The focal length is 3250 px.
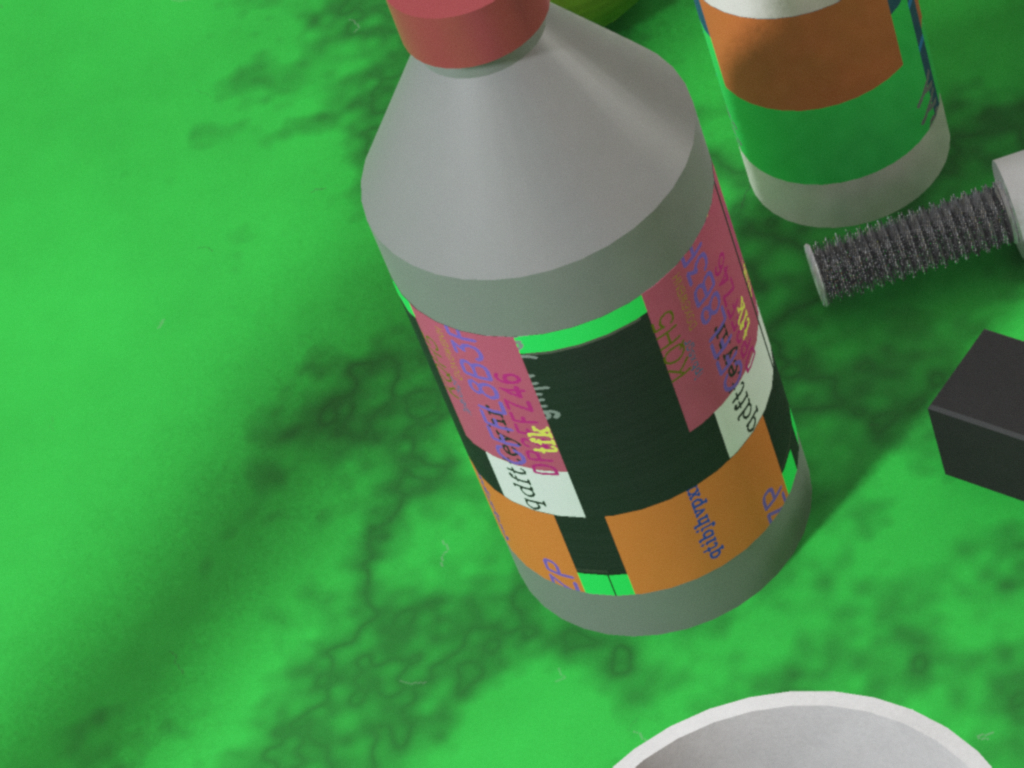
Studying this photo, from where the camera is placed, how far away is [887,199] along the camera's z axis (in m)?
0.77

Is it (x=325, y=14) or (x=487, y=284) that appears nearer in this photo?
(x=487, y=284)

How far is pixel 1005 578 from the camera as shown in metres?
0.70

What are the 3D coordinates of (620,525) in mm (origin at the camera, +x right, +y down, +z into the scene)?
(23, 30, 684)

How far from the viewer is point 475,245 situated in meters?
0.63

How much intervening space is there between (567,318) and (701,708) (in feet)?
0.34

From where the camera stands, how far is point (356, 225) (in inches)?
32.51

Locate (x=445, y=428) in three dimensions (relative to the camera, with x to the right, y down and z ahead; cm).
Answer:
(-1.6, 1.1, 77.0)

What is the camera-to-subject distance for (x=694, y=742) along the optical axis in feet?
1.84

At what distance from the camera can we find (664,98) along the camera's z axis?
0.64 m

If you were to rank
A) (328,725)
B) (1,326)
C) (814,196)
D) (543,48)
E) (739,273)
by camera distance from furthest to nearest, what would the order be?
(1,326) > (814,196) > (328,725) > (739,273) > (543,48)

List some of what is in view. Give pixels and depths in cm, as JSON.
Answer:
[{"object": "bolt", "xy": [926, 236], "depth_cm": 74.7}]

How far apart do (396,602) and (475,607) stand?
1.9 centimetres

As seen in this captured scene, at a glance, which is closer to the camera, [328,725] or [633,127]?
[633,127]

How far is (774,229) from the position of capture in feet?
2.58

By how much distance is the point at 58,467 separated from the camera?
2.614ft

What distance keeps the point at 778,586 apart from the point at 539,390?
90 millimetres

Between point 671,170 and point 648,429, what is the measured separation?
0.06 metres
